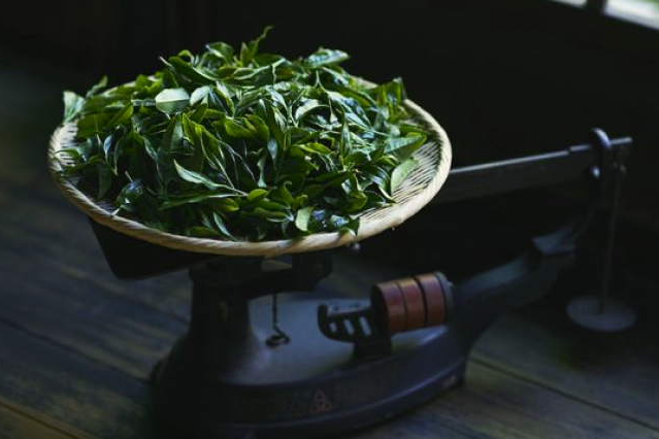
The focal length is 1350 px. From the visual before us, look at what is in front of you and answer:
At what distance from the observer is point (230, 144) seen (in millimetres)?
1994

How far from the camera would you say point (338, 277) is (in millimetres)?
2718

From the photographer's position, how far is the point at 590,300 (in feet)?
8.67

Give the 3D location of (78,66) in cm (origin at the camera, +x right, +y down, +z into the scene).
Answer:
(-64, -39, 345)

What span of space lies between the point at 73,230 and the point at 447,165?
1.08 metres

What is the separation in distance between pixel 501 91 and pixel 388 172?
2.53ft

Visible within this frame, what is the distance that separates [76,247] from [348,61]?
0.70m

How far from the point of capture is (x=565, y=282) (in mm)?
2692

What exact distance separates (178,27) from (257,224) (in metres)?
1.31

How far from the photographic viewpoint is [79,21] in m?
3.39

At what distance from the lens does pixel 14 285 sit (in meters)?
2.67

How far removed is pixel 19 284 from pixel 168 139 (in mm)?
855

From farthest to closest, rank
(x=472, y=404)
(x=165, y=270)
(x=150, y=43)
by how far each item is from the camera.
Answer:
1. (x=150, y=43)
2. (x=472, y=404)
3. (x=165, y=270)

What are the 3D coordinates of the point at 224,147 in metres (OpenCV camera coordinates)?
(-0.15, -0.10, 1.97)

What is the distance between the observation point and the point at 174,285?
8.83ft

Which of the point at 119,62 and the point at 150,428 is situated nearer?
the point at 150,428

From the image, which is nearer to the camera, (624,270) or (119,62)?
(624,270)

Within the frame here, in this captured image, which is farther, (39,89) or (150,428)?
(39,89)

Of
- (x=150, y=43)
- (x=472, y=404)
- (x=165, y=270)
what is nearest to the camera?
(x=165, y=270)

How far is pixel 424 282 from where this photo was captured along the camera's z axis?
7.36 feet

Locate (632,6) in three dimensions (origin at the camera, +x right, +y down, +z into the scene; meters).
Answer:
(0.57, -0.40, 2.54)

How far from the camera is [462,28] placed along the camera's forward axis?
8.90 feet

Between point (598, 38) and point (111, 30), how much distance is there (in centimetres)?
129
